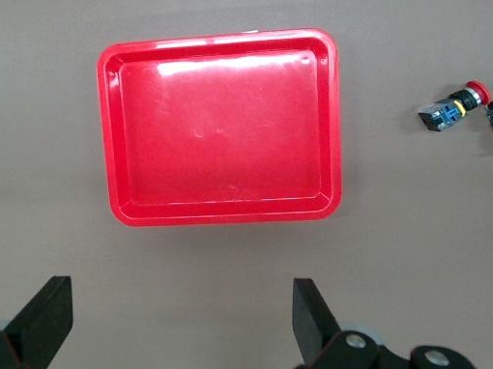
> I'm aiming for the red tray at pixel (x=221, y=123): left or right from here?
right
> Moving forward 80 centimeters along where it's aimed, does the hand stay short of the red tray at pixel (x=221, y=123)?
no
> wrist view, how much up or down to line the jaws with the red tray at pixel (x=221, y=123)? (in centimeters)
5.9 centimeters up
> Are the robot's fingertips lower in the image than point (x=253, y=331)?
no
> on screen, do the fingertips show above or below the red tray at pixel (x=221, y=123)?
below
